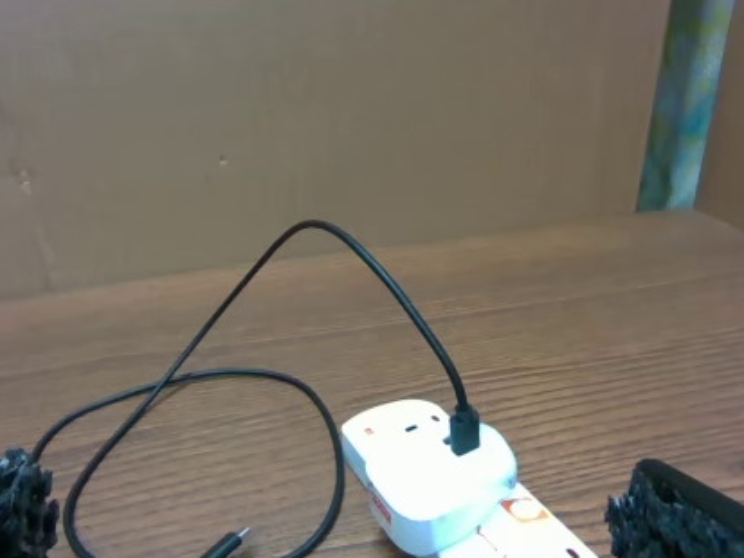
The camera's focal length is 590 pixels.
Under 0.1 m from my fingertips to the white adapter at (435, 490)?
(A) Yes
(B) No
B
